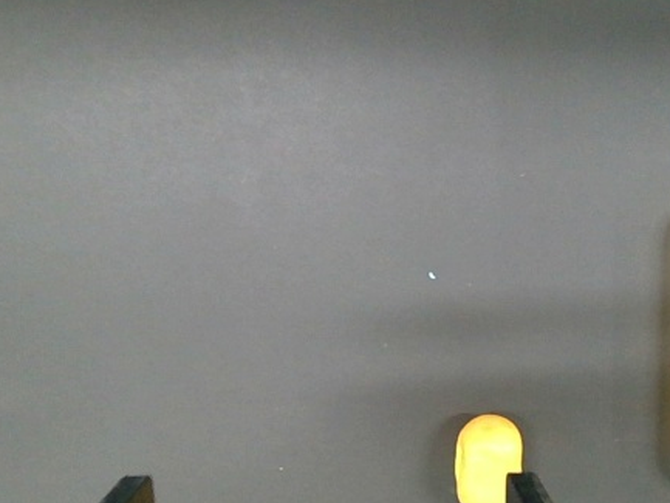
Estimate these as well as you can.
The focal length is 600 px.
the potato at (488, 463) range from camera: 18.9 inches
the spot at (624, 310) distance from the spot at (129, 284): 17.1 inches
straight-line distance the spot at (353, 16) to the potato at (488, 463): 15.1 inches
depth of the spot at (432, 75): 19.6 inches
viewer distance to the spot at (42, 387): 21.6 inches
